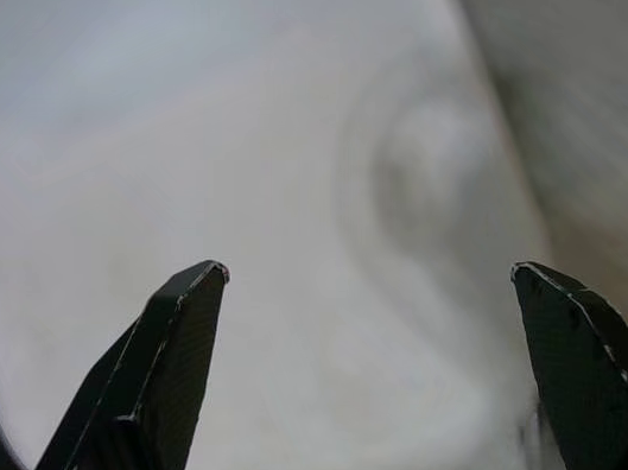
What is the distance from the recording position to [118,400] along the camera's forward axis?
2.81 inches

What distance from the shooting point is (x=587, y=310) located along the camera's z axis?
0.268ft

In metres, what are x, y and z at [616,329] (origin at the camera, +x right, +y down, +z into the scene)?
(0.050, 0.016, 0.078)

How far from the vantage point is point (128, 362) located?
7.5cm

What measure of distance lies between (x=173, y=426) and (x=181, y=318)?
18mm

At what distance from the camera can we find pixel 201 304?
0.098m

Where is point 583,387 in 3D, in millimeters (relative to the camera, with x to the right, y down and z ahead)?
(46, 26, 82)

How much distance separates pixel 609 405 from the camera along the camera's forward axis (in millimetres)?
74

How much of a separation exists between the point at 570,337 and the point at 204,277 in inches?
2.77

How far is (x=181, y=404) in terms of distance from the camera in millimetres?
86

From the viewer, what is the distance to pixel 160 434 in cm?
7.8

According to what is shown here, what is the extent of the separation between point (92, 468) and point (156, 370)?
1.5cm

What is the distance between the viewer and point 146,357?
77 mm

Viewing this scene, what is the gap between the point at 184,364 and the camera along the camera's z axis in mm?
89

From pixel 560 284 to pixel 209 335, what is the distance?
0.073 meters

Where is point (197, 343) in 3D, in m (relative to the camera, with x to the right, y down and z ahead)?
(-0.023, 0.021, 0.097)
